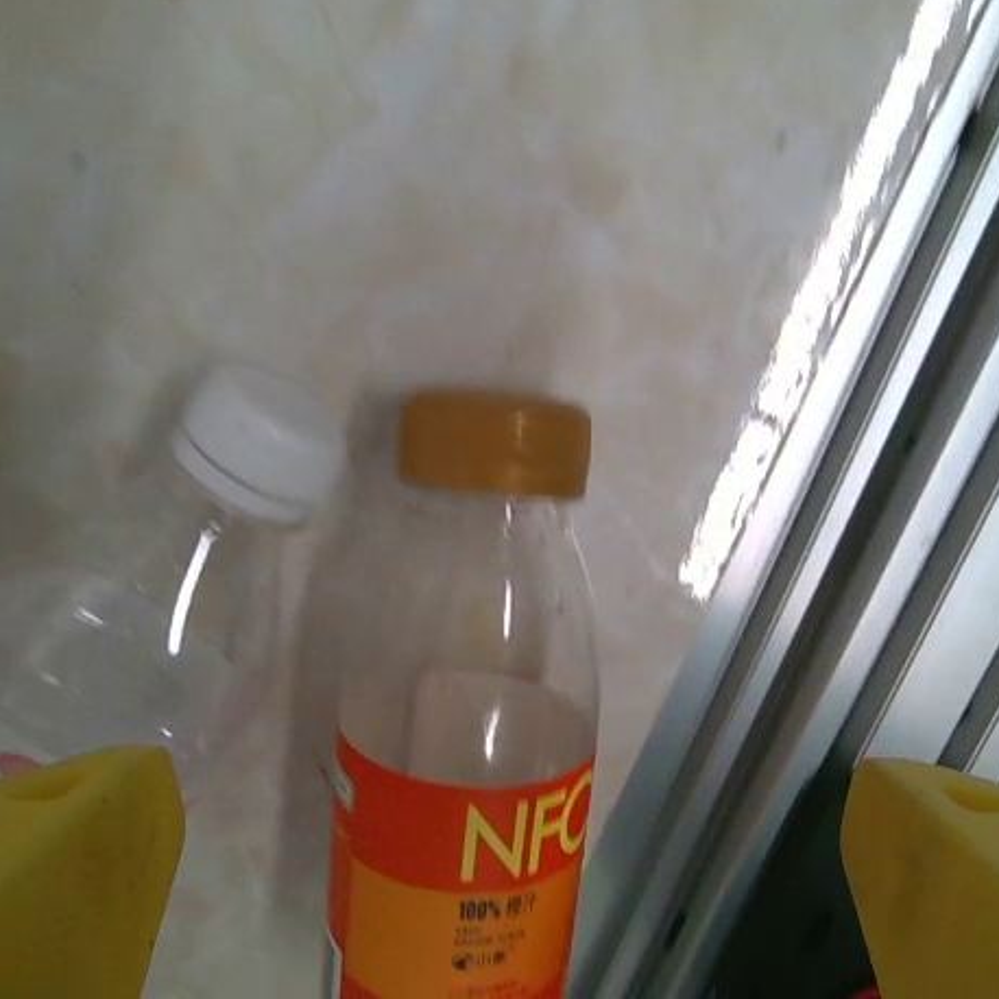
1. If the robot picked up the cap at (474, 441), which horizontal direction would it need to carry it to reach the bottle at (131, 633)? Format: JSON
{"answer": "left"}
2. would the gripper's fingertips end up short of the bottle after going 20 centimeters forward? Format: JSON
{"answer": false}
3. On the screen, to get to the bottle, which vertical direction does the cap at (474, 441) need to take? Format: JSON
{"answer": "down"}
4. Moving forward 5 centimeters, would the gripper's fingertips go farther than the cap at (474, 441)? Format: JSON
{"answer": false}
